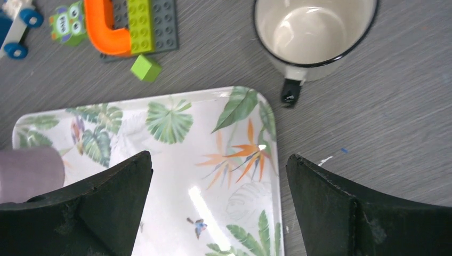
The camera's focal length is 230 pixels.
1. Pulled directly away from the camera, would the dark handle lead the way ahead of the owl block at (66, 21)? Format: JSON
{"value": "no"}
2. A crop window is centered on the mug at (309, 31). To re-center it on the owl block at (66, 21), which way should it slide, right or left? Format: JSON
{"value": "left"}
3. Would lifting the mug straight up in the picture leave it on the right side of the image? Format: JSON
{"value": "yes"}
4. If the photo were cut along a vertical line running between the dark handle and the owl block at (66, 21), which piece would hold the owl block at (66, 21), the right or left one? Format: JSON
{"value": "left"}
